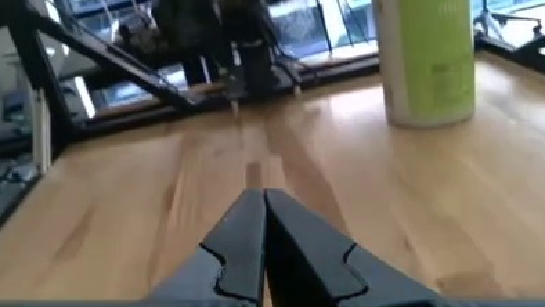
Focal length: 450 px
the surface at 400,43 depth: 0.512 m
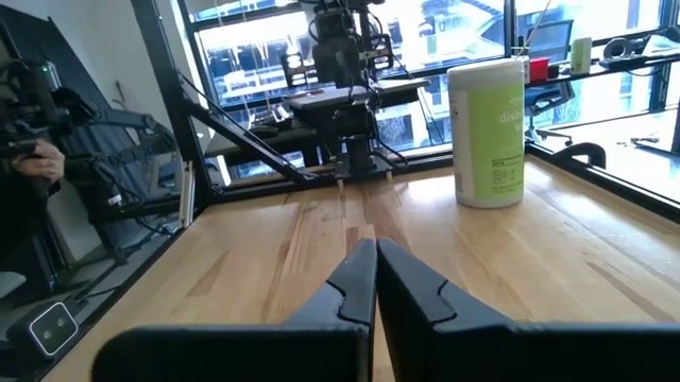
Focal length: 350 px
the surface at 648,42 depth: 2.421 m
